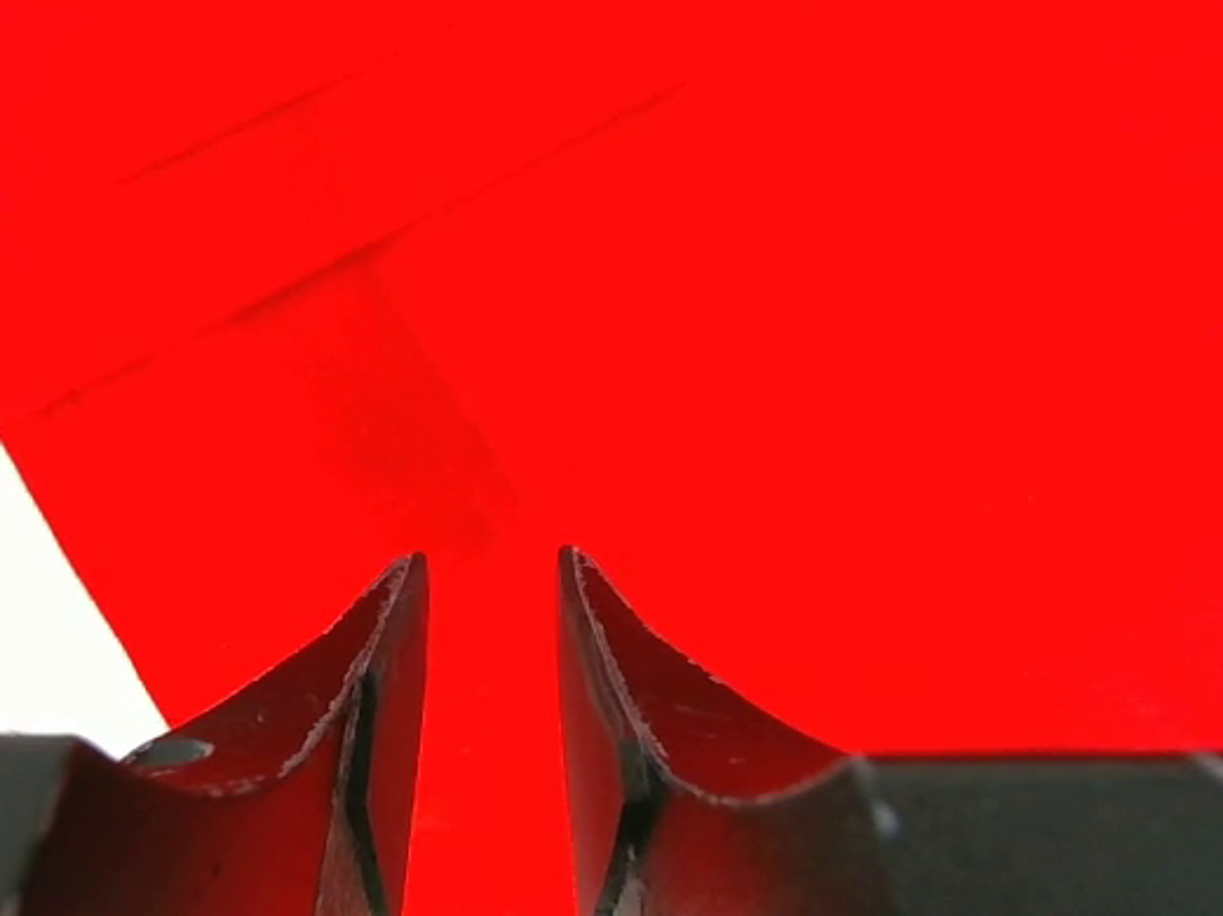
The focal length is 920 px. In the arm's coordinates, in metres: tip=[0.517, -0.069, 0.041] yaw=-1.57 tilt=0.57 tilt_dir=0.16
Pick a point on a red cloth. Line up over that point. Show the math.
Red cloth: at (757, 250)
Going straight down, the gripper lands at: (500, 524)
Error right in the picture ≈ 0.042 m
Error up in the picture ≈ 0.050 m
Picture right, in the arm's axes = (cos(yaw), sin(yaw)) = (cos(-1.57), sin(-1.57)) = (0.001, -1.000)
Picture up, in the arm's axes = (-sin(yaw), cos(yaw)) = (1.000, 0.001)
Move = error right × picture right + error up × picture up = 0.042 × (0.001, -1.000) + 0.050 × (1.000, 0.001) = (0.050, -0.042) m
New position = tip + move = (0.517, -0.069) + (0.050, -0.042) = (0.567, -0.111) m
Distance to move = √(0.050² + (-0.042)²) = 0.065 m
Lined up before the move (within 0.02 m)? 0.065 ≥ 0.02, so no
